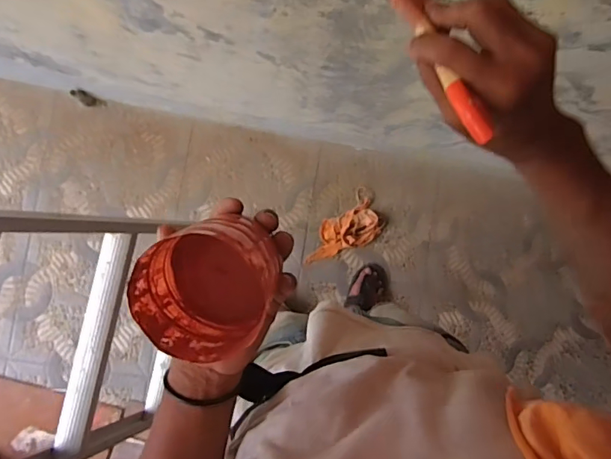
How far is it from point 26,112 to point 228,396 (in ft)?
4.594

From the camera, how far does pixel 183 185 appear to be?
1.472 metres

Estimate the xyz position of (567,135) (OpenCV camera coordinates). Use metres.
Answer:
(0.207, -0.074, 0.354)

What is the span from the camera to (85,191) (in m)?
1.469

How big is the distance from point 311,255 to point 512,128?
46.08 inches

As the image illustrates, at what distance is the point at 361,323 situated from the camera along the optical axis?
1.856 feet

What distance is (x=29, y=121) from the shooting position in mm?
1494

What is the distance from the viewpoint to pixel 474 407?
1.085ft

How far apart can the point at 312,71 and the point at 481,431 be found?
0.709 meters

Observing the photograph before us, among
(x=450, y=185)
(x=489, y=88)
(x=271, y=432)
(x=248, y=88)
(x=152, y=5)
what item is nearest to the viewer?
(x=489, y=88)

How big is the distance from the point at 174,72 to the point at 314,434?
2.955 feet

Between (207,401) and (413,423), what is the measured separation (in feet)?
0.607

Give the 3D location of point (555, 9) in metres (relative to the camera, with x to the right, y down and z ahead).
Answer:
(0.291, -0.255, 0.521)

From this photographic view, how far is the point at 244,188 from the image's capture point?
1483 mm

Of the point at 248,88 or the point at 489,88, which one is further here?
the point at 248,88

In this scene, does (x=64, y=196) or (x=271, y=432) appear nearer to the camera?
(x=271, y=432)

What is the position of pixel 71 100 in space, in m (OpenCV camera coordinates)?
(-0.672, -0.374, 1.422)

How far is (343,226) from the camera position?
4.785ft

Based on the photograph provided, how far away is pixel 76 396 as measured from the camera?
0.908 metres

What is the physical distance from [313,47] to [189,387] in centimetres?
55.5

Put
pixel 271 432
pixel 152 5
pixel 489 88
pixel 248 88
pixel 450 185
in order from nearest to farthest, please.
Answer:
pixel 489 88 < pixel 271 432 < pixel 152 5 < pixel 248 88 < pixel 450 185

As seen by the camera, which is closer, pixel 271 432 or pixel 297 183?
pixel 271 432

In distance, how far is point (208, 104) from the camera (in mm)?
1410
